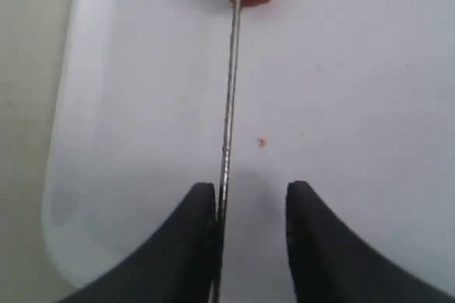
Prompt: find the forward offset of the white tray at [367, 85] from the fingertips along the gripper's axis
Give it in inches. Round it.
Response: roughly 1 inch

Prompt: left or right of the jaws: the white tray at [367, 85]
Response: right

Prompt: Looking through the wrist camera, do I go up or down to face the white tray at [367, 85] head-on?
Response: up

